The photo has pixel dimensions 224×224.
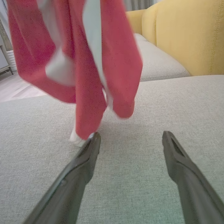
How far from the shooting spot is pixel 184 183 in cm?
6.6

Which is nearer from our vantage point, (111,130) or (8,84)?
(111,130)

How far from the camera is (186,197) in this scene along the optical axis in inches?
2.43

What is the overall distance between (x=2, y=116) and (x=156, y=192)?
39.0 cm

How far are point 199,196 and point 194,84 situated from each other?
15.43 inches

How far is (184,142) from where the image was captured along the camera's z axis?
211 mm

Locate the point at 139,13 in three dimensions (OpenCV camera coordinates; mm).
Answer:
(434, -1548, 2490)

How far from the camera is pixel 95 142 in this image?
10.0 centimetres

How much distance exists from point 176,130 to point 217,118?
0.265 feet

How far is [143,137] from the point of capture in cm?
23.2

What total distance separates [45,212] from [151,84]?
0.406 metres

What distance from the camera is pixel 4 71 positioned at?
8.988ft

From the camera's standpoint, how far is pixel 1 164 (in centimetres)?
24.1

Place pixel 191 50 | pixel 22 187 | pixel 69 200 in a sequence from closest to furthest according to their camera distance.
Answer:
pixel 69 200 < pixel 22 187 < pixel 191 50

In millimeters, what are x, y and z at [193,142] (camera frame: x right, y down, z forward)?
(117, 44, 207)

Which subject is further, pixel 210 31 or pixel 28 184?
pixel 210 31

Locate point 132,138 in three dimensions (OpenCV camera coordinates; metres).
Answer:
(0.032, 0.041, 0.235)

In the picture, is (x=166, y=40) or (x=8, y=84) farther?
(x=8, y=84)

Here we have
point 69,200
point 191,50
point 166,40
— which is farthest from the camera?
point 166,40

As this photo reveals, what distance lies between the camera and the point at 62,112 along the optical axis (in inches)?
13.43

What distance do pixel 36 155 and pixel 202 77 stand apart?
0.456 meters

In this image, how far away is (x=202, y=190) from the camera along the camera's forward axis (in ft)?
0.186

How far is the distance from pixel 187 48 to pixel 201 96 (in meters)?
0.490
